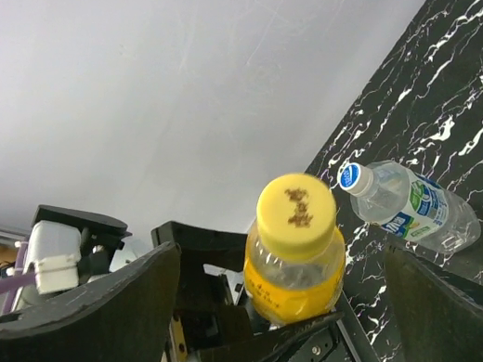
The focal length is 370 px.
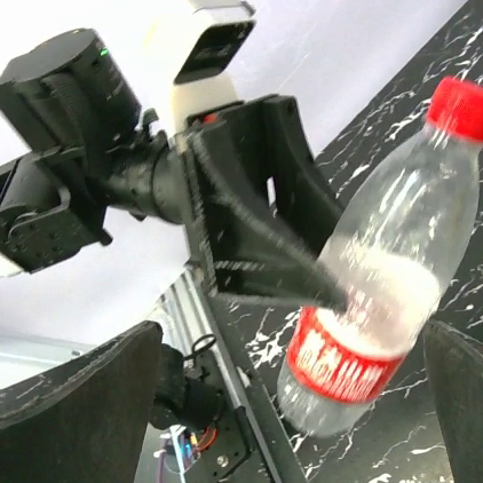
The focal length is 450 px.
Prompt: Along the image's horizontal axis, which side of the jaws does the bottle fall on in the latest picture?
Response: right

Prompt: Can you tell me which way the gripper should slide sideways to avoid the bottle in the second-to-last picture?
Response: left

